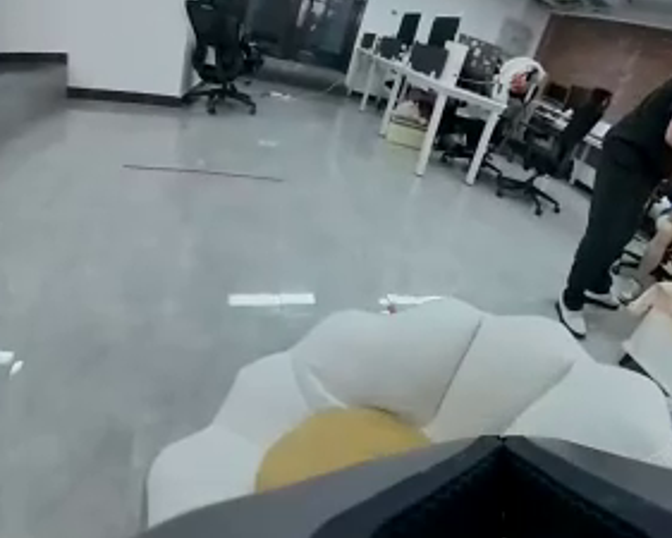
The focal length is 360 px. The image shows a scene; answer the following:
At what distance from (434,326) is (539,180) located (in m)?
3.440

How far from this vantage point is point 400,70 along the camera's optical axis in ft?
10.493

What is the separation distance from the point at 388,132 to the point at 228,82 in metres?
1.580

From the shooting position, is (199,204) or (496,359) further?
(199,204)

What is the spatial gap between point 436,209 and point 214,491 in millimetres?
2033

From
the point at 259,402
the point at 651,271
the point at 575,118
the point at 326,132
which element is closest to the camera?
the point at 259,402

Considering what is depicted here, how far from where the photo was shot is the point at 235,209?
183.1 centimetres

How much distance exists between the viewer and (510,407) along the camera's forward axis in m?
0.560

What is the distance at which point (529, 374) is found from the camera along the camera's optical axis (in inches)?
21.94

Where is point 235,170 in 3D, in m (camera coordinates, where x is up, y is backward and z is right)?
(0.559, -2.225, -0.602)

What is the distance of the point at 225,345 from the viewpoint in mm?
1122

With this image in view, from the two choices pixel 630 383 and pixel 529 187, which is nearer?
pixel 630 383

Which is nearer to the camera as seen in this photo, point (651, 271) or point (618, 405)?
point (618, 405)

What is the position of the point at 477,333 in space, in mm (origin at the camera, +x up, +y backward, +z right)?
(-136, -696, 278)

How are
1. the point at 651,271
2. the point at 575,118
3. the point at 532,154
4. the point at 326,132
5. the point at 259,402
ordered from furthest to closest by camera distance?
the point at 326,132 > the point at 532,154 > the point at 575,118 > the point at 651,271 > the point at 259,402

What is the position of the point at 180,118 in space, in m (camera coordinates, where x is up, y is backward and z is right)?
(1.140, -2.914, -1.279)

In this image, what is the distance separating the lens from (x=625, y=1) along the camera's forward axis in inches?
120.46

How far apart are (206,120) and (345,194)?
1.531 meters

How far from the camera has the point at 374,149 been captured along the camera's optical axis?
3181 millimetres

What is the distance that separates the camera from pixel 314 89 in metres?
5.146

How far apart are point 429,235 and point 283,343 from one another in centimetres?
109.6

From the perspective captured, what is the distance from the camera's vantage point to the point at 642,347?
3.528ft

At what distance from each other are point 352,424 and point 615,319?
5.086 ft
